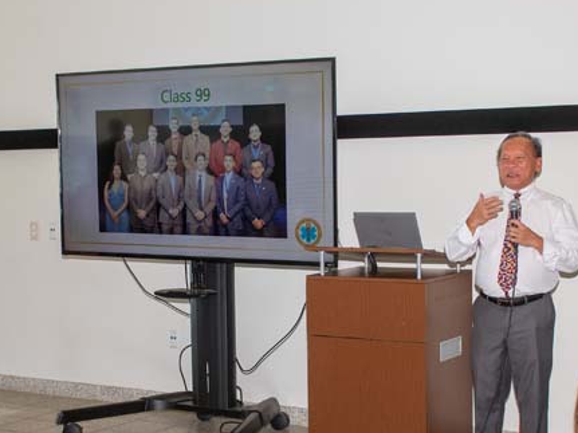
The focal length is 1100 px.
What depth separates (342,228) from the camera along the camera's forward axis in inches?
246

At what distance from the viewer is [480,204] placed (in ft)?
16.2

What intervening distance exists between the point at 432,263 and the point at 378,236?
68 cm

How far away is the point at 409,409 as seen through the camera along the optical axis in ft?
16.6

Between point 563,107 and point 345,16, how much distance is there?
136 centimetres

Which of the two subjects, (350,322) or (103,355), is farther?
(103,355)

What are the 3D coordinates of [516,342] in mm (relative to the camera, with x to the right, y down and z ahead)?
(1022, 569, 5035)

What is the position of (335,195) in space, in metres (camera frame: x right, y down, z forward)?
(0.24, -0.11, 5.75)

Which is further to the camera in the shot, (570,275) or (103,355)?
(103,355)

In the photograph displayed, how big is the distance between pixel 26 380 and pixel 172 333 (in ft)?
4.44

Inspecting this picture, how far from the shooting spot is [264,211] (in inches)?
234

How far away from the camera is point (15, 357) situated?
304 inches

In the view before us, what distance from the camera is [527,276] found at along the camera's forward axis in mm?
4994

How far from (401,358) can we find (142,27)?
117 inches

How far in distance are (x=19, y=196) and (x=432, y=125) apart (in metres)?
3.13

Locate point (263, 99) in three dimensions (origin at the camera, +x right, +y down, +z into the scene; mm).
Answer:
(-140, -619, 5890)

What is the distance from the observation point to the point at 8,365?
25.5ft

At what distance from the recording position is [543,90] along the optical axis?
18.5ft

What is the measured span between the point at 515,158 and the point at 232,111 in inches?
65.7

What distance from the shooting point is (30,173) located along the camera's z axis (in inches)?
295

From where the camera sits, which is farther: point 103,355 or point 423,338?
point 103,355
